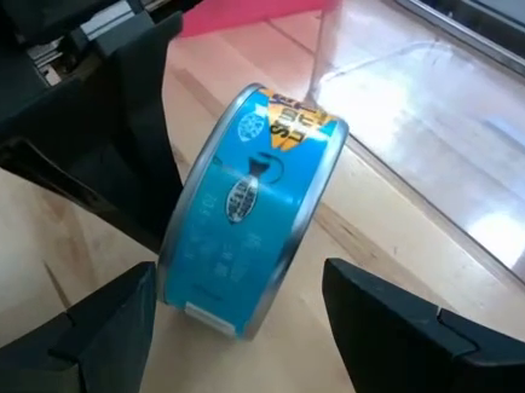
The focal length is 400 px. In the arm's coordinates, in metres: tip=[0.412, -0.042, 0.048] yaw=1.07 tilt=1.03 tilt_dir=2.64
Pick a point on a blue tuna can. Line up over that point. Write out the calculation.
Blue tuna can: at (249, 237)
Going straight down, the gripper lands at: (249, 281)
Gap right in the image ≈ -0.001 m
Gap up in the image ≈ 0.005 m
Image right, in the arm's axes = (cos(yaw), sin(yaw)) = (cos(1.07), sin(1.07)) = (0.480, 0.877)
Image up, in the arm's axes = (-sin(yaw), cos(yaw)) = (-0.877, 0.480)
Move = gap right × image right + gap up × image up = -0.001 × (0.480, 0.877) + 0.005 × (-0.877, 0.480) = (-0.005, 0.002) m
Target = tip + move = (0.412, -0.042) + (-0.005, 0.002) = (0.407, -0.040) m
Length of the move = √((-0.005)² + 0.002²) = 0.005 m
Already lined up (within 0.02 m)? 0.005 < 0.02, so yes
